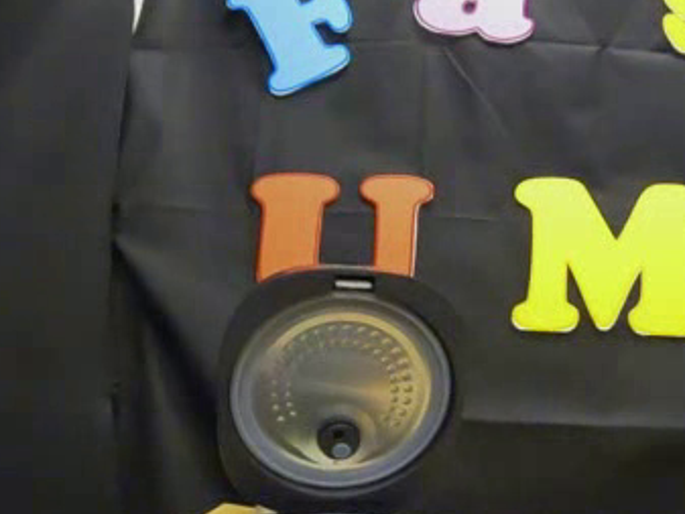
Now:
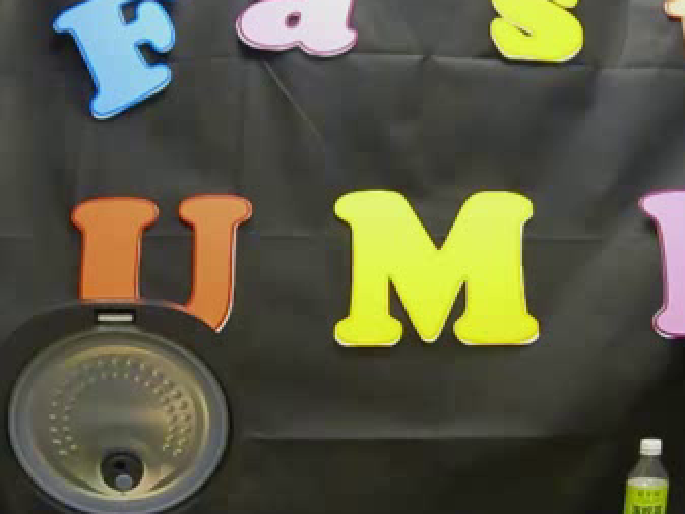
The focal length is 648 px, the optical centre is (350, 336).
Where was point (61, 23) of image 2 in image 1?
[235, 0]
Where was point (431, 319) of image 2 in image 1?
[607, 308]
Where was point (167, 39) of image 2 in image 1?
[344, 20]
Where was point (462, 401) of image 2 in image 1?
[633, 390]
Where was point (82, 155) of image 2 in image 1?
[260, 130]
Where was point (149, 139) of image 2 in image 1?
[328, 117]
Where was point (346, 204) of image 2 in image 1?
[526, 189]
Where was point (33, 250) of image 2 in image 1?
[210, 222]
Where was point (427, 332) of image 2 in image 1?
[603, 320]
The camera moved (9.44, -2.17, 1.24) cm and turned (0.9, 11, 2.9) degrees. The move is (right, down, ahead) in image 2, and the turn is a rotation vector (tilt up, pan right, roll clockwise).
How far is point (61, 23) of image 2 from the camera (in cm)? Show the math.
Same point in image 1: (235, 0)
Lens distortion: too large to triangulate
Depth by eye ~ 106.1 cm
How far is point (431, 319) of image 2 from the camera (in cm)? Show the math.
Same point in image 1: (607, 308)
Lens distortion: too large to triangulate
Depth by eye ~ 108.8 cm
